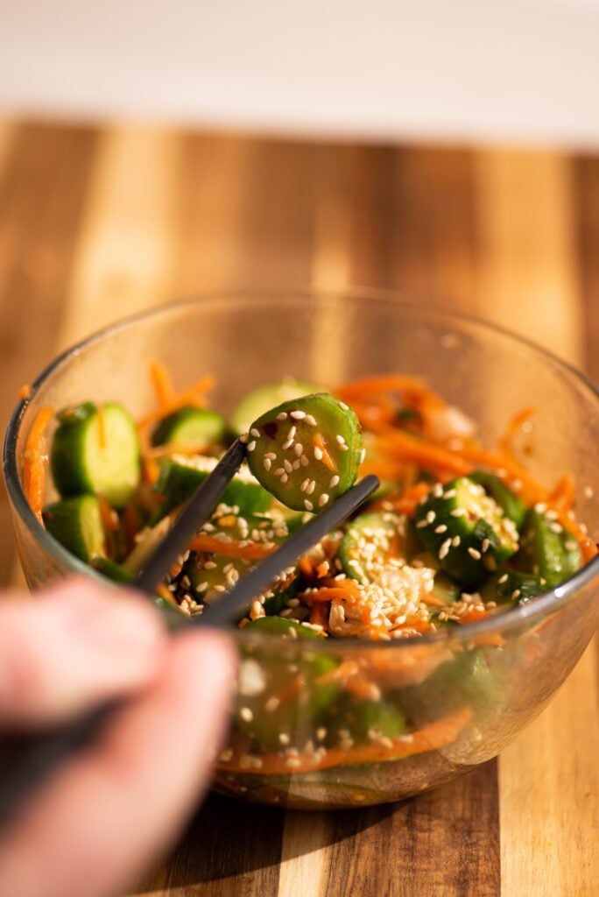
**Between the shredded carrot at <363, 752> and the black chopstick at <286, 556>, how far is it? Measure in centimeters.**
Roughly 5.5 centimeters.

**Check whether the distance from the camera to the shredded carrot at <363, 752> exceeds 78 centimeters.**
No.

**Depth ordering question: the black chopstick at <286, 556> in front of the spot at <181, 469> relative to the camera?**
Yes.

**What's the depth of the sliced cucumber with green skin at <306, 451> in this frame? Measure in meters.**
Looks like 0.441 meters.

